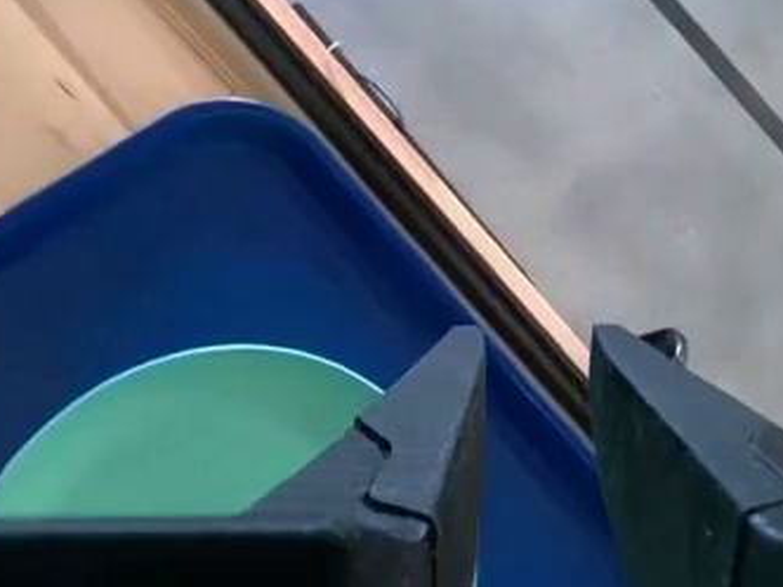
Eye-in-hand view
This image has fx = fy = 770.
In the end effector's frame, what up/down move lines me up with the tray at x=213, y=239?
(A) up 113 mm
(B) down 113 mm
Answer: (B) down 113 mm
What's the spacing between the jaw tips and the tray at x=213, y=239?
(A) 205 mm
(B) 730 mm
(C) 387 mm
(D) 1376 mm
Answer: (C) 387 mm
